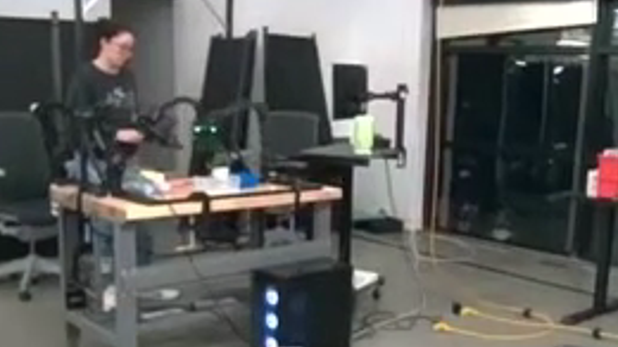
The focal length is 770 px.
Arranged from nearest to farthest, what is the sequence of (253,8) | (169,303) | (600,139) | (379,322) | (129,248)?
(129,248) < (169,303) < (379,322) < (600,139) < (253,8)

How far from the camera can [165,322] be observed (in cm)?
441.5

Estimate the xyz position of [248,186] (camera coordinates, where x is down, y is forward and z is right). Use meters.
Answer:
(0.073, 3.906, -0.296)

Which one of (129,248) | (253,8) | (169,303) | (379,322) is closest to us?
(129,248)

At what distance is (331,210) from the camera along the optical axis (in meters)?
4.23

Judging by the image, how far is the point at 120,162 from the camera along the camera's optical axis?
3.70 metres

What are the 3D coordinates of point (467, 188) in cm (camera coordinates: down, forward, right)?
(12.7, 603.4, 125.4)

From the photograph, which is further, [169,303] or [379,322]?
[379,322]

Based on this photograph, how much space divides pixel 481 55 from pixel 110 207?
3449 millimetres

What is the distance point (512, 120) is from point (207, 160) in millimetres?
2665

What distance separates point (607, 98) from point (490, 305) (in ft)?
5.45

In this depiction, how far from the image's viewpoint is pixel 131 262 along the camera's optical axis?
11.566ft

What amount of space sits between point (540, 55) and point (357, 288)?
226.0cm

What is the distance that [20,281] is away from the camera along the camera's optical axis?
5.19 m

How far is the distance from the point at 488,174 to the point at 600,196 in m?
1.59

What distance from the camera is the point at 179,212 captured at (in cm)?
349.3

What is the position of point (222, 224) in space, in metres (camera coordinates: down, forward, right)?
(0.273, 4.051, -0.444)

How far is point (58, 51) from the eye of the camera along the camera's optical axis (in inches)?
196.95

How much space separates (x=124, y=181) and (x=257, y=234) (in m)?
0.77

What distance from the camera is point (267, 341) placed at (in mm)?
3822

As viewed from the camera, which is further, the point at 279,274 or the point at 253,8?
the point at 253,8

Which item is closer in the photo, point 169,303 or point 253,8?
point 169,303

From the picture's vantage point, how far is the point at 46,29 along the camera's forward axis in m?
5.10
